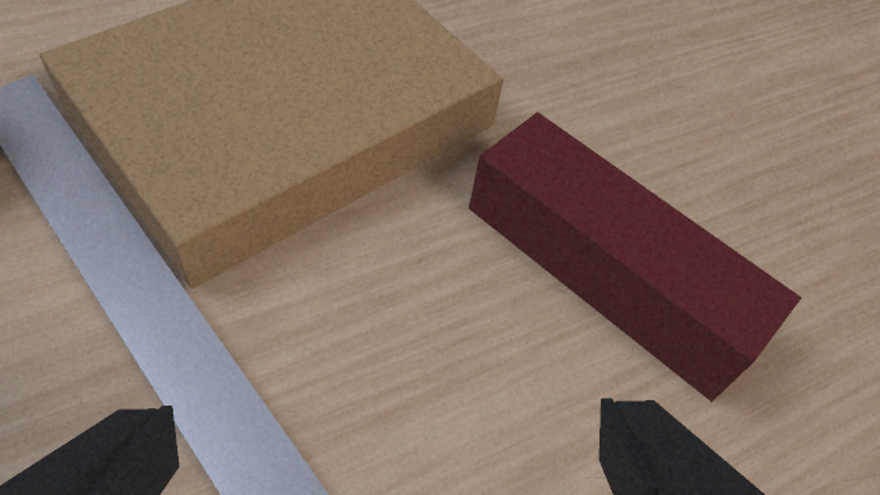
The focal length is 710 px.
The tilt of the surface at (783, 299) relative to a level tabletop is 0°.
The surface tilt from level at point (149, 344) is 0°.
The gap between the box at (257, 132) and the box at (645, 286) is 29 millimeters.
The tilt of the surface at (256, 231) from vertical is 0°.
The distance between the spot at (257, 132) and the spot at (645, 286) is 174 millimeters.
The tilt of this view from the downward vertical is 35°.
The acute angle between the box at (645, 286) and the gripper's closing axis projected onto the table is 44°.
